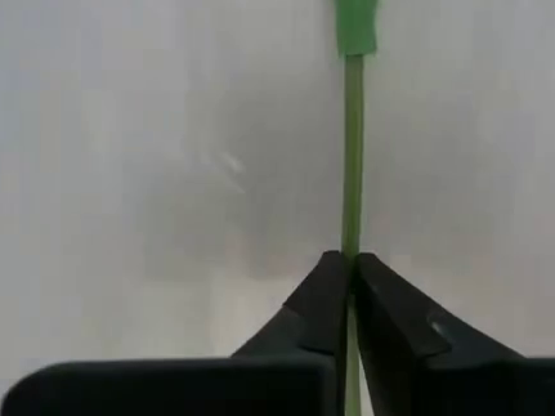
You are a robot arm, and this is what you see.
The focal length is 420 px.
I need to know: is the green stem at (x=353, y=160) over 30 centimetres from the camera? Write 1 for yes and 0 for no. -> 0
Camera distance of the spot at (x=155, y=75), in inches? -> 4.7 inches
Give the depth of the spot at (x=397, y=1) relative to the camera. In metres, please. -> 0.111 metres
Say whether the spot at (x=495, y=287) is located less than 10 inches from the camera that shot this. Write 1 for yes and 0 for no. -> 1
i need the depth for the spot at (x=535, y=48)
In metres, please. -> 0.111 metres
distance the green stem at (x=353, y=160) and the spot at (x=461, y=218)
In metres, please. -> 0.038 metres
